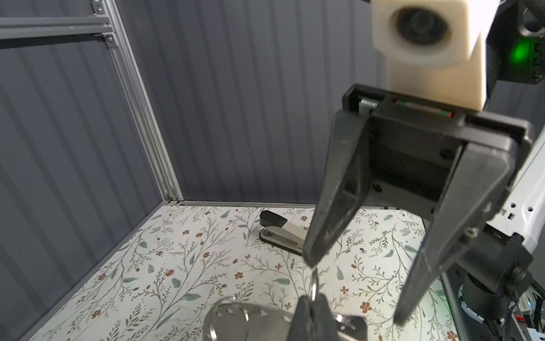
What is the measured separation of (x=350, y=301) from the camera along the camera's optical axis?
456 millimetres

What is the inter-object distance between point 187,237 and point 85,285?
200 mm

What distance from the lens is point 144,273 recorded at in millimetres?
613

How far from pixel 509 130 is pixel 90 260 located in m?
0.79

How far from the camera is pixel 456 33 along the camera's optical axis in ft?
0.26

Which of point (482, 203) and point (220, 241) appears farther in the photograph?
point (220, 241)

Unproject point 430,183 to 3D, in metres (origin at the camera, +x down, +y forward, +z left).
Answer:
(0.007, 0.150, -0.097)

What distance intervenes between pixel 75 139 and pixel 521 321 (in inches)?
34.74

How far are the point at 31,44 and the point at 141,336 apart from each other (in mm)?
528

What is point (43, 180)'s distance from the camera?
58.5 cm

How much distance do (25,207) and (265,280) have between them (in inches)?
17.86

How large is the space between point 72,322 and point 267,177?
18.69 inches

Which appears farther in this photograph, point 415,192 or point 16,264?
point 16,264

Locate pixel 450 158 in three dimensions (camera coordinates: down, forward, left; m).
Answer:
(-0.006, 0.125, -0.092)

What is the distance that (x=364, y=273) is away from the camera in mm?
495

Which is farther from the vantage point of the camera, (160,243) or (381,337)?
(160,243)

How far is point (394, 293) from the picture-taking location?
0.45 m

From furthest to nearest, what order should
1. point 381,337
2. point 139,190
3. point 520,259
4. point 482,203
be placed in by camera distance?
point 139,190, point 381,337, point 520,259, point 482,203

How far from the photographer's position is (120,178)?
74.4cm

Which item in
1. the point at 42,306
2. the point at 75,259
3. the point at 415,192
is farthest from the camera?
the point at 75,259

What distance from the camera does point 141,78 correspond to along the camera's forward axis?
748 mm

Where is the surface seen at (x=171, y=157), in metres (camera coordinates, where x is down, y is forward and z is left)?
(-0.039, 0.848, 0.293)

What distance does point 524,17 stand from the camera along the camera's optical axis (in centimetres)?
16.8
